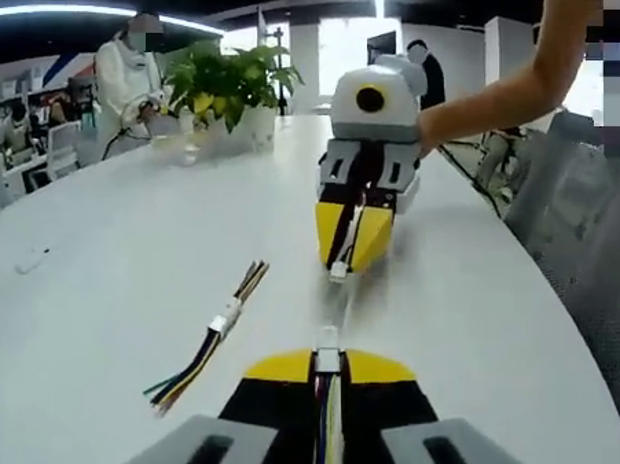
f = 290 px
The distance from the camera to the surface at x=124, y=275 is 24.4 cm.
Ranking the surface at x=201, y=210 and the surface at x=314, y=73 by depth, the farther comes out as the surface at x=314, y=73.
By my estimate, the surface at x=492, y=334 is 16.1 cm from the camera.
From the lens, the surface at x=270, y=271 is about 25.2 cm away.
Seen from the camera, the surface at x=446, y=393 lies at a depth of 13.0 cm.
From the lens, the surface at x=369, y=52 is about 261.2 cm away.
